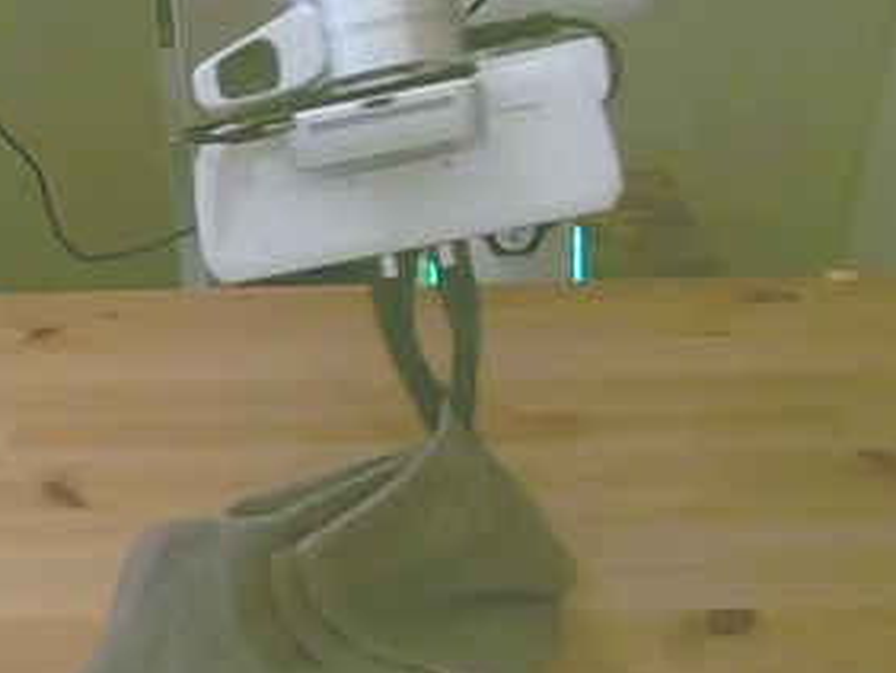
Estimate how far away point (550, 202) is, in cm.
58.1
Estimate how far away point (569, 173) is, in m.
0.58
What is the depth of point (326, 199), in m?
0.59
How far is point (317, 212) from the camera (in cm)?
59.5
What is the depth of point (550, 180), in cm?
57.9
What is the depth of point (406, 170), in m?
0.59
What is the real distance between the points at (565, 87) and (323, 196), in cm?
12.2
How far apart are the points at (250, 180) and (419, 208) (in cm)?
8.2
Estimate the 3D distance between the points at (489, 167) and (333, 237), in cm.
8.0
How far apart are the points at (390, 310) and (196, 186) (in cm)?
11.0
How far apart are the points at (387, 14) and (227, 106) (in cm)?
8.6
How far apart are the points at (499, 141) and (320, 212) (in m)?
0.09
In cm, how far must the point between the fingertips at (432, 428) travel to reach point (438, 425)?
1.2
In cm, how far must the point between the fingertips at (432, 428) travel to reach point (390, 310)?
6.3
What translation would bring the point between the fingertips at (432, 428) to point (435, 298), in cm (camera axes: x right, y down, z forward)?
0.0, -6.3, -1.8
